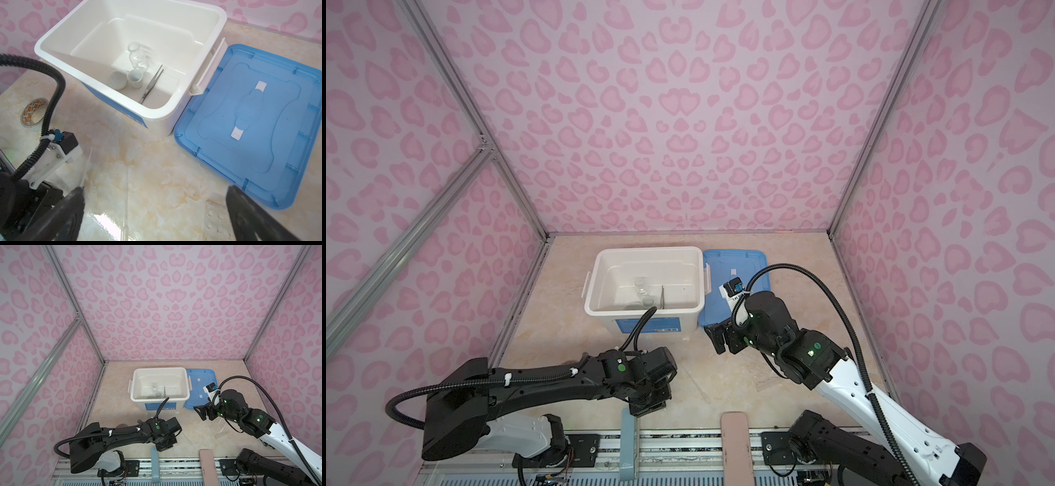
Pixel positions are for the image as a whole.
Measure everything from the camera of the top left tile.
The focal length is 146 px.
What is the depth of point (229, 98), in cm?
36.5
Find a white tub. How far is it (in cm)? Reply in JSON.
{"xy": [213, 15], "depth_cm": 26.2}
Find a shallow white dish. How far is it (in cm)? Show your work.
Location: (118, 79)
Endpoints: (107, 79), (127, 80)
Apparent span = sqrt((127 - 107)^2 + (80 - 79)^2) = 20 px
Actual span: about 6.1 cm
Distance = focal length * actual span / apparent span = 146 * 6.1 / 20 = 44.5 cm
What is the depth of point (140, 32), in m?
0.40
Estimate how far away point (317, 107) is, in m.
0.32
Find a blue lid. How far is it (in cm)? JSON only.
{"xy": [263, 120], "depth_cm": 33.0}
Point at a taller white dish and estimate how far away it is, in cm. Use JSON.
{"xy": [134, 77], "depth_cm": 41.3}
